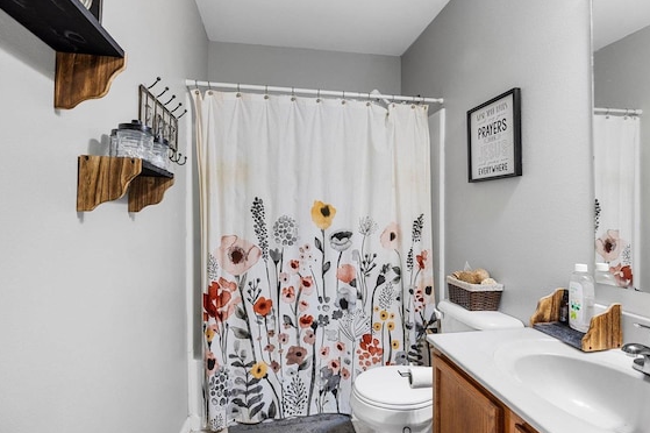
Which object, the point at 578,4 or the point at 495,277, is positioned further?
the point at 495,277

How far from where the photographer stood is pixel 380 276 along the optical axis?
7.45 ft

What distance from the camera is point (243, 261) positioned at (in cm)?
213

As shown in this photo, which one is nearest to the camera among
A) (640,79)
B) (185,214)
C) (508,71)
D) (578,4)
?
(640,79)

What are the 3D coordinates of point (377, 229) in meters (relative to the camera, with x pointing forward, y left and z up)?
(2.26, -0.33, -0.08)

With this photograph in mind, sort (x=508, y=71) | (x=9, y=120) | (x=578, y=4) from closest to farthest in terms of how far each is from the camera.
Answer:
1. (x=9, y=120)
2. (x=578, y=4)
3. (x=508, y=71)

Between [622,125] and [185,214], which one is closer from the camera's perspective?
[622,125]

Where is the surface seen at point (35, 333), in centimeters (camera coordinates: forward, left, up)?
(77, 59, -24)

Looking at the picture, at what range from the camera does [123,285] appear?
1232 millimetres

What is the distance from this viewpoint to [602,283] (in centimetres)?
124

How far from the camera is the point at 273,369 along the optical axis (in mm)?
2187

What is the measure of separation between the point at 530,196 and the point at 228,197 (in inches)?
60.8

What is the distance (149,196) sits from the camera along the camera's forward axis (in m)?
1.32

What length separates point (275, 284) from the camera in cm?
217

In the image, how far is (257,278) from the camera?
2145 millimetres

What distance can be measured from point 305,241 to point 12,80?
1624mm

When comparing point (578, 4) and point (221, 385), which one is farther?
point (221, 385)

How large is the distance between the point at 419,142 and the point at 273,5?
128 cm

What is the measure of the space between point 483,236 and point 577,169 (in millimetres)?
664

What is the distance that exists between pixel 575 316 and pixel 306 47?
261 centimetres

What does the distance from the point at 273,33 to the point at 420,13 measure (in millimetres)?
1057

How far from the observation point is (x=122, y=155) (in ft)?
3.37

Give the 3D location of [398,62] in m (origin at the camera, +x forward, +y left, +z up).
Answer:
(3.13, -0.63, 1.32)
